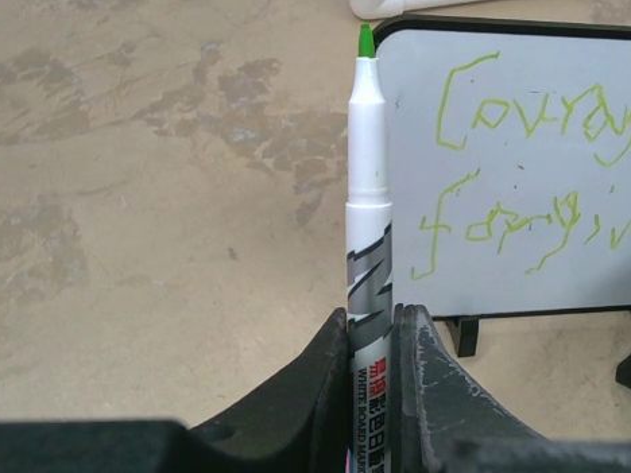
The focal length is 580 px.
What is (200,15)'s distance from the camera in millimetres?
553

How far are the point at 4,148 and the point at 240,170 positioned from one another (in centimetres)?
17.4

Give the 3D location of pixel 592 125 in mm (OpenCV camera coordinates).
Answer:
(146, -58, 285)

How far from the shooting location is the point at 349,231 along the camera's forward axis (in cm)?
11.9

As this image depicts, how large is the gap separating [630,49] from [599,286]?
18.1 cm

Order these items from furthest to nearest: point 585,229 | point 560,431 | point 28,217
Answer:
point 28,217 → point 560,431 → point 585,229

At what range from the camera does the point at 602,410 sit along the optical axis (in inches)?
15.00

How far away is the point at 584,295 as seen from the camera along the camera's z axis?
0.381 meters

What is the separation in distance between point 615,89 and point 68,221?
0.376 metres

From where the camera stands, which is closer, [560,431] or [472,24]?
[472,24]

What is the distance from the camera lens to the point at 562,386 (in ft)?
1.278

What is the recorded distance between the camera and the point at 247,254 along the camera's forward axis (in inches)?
17.20

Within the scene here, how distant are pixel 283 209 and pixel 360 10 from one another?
0.721 ft

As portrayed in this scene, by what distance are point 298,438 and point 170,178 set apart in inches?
16.48

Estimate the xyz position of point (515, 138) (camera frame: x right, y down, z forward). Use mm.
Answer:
(105, -52, 291)

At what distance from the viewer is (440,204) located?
322mm

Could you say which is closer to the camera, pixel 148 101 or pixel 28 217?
pixel 28 217

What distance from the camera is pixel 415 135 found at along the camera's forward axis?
0.291 metres

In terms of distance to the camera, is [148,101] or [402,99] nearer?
[402,99]

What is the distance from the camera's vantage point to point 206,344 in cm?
40.5

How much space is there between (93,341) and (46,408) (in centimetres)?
4.6

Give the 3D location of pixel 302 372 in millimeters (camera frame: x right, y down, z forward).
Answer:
(-2, 22, 98)

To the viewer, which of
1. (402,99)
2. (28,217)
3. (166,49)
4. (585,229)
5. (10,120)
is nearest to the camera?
(402,99)
